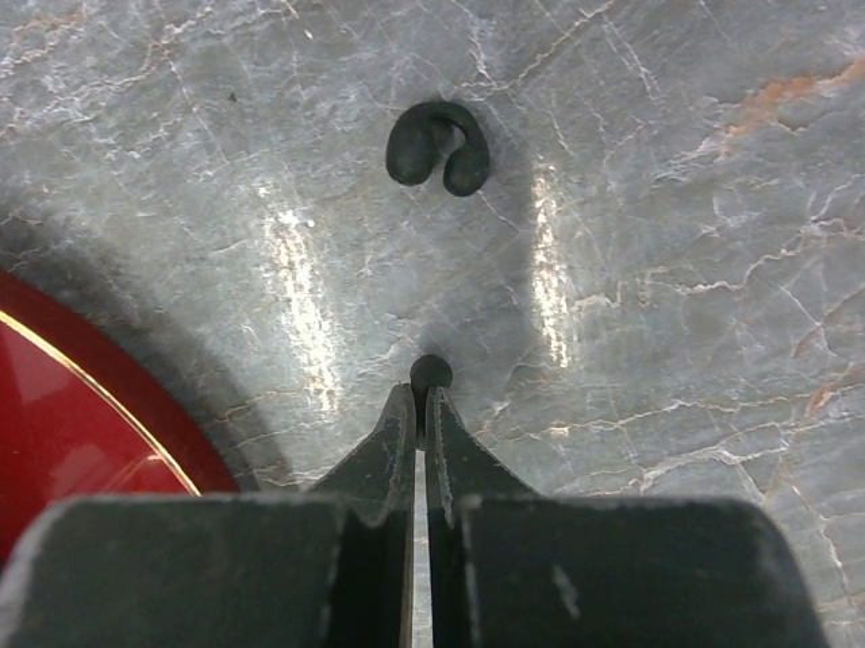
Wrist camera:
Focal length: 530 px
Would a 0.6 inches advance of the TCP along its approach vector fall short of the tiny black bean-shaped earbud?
Yep
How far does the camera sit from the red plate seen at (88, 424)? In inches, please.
6.9 inches
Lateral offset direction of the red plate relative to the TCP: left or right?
Left
